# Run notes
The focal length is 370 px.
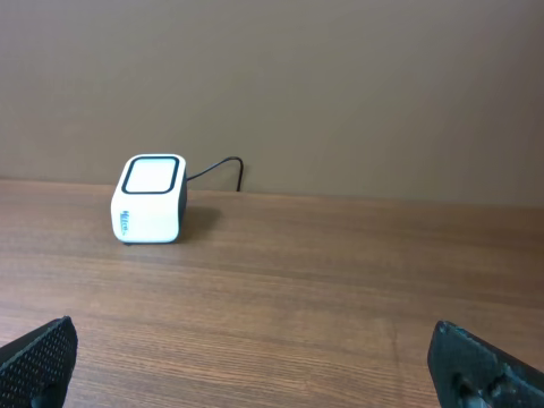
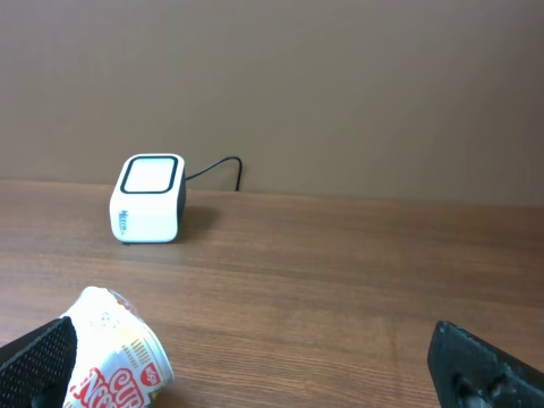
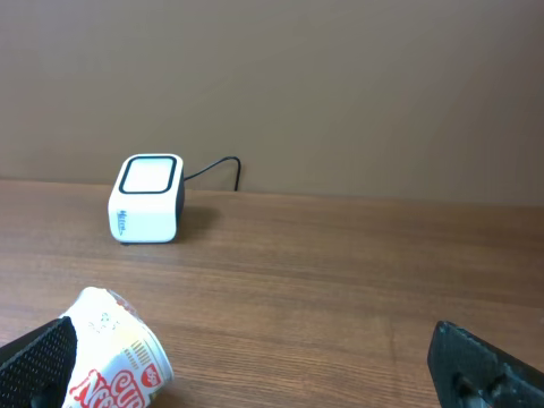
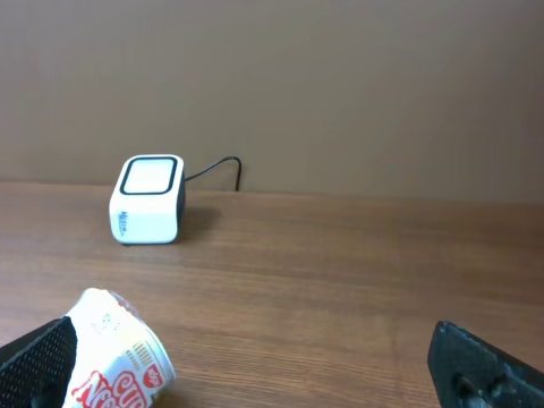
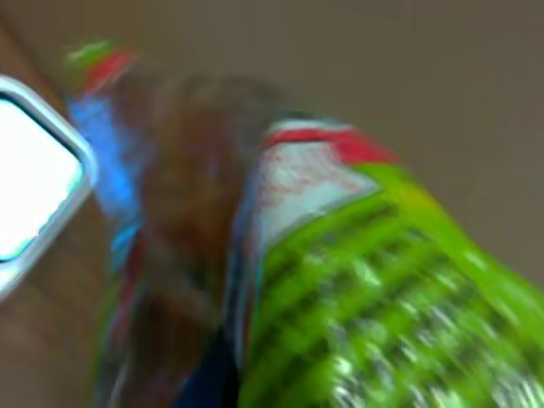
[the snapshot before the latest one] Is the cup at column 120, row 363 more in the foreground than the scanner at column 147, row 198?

Yes.

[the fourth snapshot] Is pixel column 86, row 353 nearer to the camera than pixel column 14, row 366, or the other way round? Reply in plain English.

Pixel column 14, row 366, it seems.

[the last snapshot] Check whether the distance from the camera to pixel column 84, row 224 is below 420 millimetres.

Yes.

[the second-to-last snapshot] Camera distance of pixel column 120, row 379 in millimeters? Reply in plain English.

220 millimetres from the camera.

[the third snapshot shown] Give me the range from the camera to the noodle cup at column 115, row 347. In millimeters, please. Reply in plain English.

I'd say 223 millimetres.

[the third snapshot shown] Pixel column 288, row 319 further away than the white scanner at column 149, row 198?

No.

